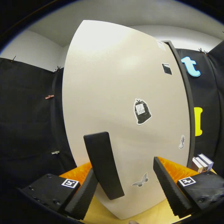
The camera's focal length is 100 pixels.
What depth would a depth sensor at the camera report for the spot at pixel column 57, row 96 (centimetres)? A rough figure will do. 94 centimetres
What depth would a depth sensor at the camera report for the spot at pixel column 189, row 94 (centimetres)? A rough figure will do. 24 centimetres
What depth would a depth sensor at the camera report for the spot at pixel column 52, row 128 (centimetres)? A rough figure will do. 87 centimetres
